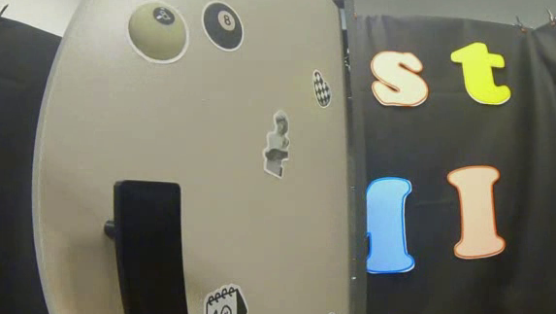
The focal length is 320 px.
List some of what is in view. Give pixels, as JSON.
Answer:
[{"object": "open door", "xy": [195, 212]}, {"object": "dark handle", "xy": [151, 270]}]

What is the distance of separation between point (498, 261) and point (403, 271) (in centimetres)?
28.0

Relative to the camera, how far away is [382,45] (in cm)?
90.2

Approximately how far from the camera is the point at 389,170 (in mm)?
788

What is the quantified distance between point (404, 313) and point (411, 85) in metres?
0.737

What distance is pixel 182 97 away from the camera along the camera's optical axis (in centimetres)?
20.5

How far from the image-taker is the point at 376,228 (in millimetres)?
755

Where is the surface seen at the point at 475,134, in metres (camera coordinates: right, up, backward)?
(0.558, 0.092, -0.759)

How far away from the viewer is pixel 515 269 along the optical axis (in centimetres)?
61.4

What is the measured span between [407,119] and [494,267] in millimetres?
535

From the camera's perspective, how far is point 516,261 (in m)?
0.621

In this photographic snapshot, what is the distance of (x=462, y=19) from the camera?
87.1 centimetres

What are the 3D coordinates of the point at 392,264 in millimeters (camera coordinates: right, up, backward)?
(295, -312, -719)

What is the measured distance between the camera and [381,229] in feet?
2.462

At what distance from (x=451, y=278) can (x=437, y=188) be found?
283mm

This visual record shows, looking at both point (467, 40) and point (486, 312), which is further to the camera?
point (467, 40)
